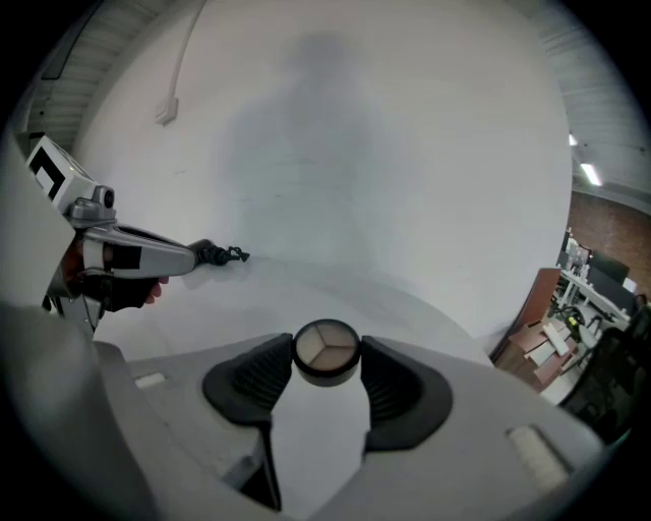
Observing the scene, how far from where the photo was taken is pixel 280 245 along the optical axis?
44.4cm

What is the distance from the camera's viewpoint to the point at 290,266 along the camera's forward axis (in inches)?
16.01

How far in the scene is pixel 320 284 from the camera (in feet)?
1.04

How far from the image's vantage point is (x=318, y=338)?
0.326ft

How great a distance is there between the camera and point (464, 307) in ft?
1.59

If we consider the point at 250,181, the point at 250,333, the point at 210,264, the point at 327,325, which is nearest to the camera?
the point at 327,325

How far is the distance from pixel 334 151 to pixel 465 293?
65.8 cm

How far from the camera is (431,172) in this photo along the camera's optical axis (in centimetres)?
33.1

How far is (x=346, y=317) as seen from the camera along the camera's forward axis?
22.8 centimetres

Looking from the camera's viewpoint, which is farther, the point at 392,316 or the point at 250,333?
the point at 392,316

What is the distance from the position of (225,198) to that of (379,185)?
1.465ft

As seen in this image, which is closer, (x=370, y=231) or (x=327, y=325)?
(x=327, y=325)

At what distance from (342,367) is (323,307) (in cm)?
16.7

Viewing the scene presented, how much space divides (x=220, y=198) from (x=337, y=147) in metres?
0.37

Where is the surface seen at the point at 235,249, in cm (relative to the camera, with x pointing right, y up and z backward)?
(-25.7, 3.1, -39.4)

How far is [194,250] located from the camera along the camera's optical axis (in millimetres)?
387

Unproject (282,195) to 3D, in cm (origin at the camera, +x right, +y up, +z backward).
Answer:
(-12.1, 17.7, -38.9)

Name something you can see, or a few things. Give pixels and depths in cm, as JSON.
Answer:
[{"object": "round compact", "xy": [328, 346], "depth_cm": 9.6}]
